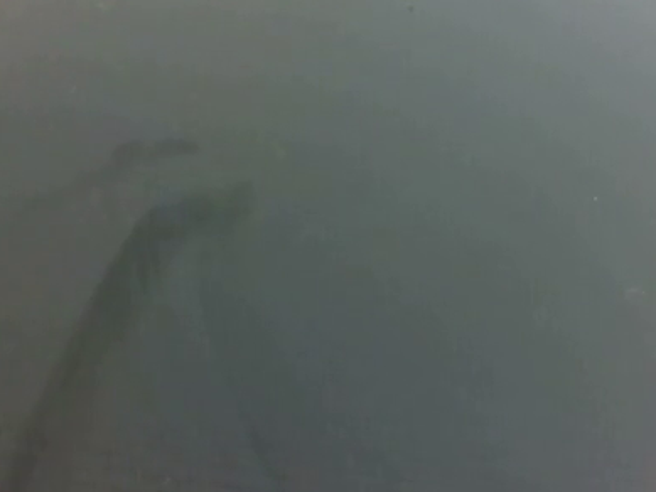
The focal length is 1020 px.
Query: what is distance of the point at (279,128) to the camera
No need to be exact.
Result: around 33 centimeters
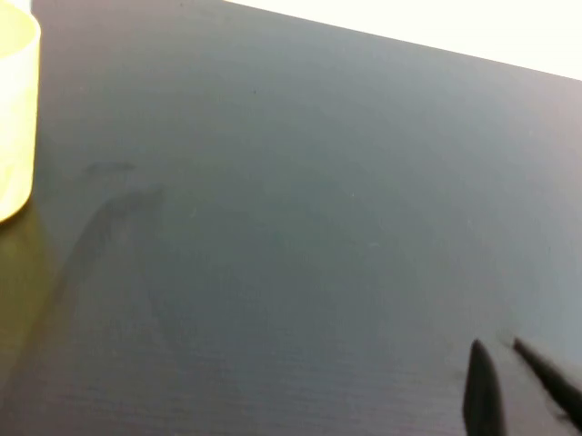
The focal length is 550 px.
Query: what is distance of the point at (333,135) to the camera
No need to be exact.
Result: around 39 centimeters
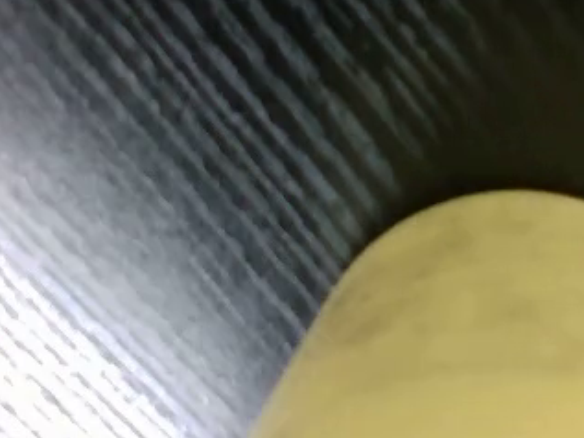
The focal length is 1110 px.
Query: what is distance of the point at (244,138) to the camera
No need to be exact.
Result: around 18 centimeters
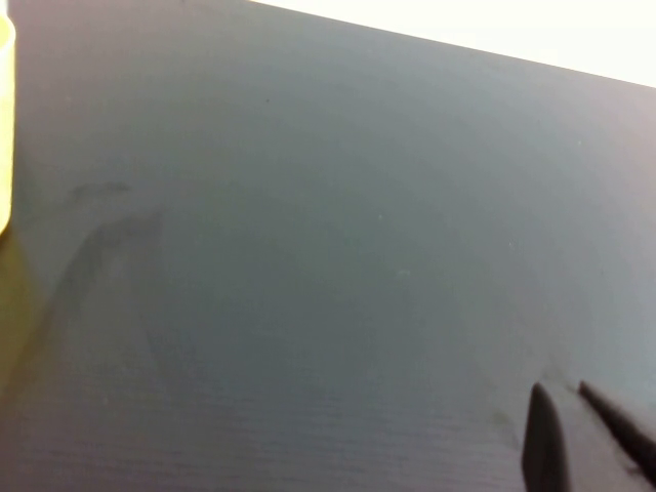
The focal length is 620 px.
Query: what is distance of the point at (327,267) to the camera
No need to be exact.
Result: around 30 centimeters
